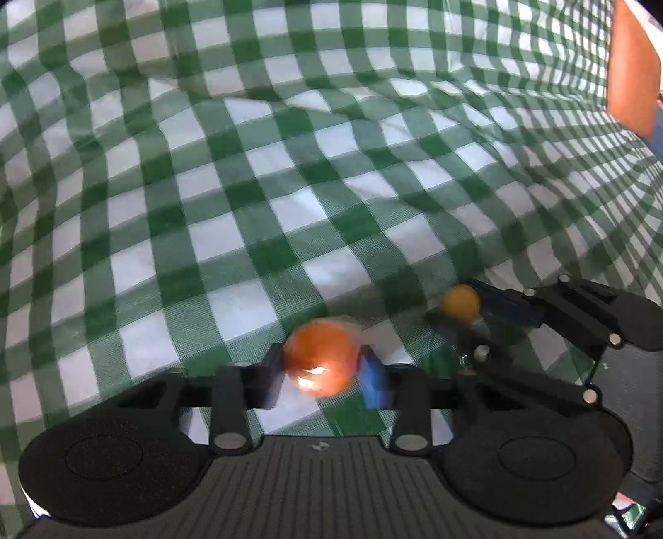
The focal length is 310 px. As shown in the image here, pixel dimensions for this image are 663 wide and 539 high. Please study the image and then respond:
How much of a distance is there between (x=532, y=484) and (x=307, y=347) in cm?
10.3

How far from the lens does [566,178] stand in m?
0.268

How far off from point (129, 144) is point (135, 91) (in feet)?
0.163

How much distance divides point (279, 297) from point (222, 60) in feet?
0.756

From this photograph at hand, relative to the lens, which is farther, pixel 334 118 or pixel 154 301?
pixel 334 118

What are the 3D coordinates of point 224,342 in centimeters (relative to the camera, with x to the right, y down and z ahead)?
(-5.4, 3.6, 16.0)

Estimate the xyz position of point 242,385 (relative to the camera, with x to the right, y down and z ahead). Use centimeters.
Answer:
(-2.4, 3.2, 8.4)

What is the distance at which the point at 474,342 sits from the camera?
0.464ft

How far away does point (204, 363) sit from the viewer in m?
0.154

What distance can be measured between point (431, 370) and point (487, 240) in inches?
4.32

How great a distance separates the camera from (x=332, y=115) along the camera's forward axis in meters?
0.246

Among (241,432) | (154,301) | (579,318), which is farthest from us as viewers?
(154,301)

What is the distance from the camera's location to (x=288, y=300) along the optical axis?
17.6 centimetres

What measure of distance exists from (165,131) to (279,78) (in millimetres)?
121

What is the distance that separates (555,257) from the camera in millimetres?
208

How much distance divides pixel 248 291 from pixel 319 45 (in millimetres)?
265

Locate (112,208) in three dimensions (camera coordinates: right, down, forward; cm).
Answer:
(-16.3, -5.2, 19.5)

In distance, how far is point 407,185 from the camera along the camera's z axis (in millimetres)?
228

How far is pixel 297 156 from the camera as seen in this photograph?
0.236 metres

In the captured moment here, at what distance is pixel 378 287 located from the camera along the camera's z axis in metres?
0.183

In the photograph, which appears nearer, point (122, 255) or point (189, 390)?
point (189, 390)

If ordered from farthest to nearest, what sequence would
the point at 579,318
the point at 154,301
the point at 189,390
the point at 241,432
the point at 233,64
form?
1. the point at 233,64
2. the point at 154,301
3. the point at 579,318
4. the point at 189,390
5. the point at 241,432

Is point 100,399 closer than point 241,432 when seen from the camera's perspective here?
No
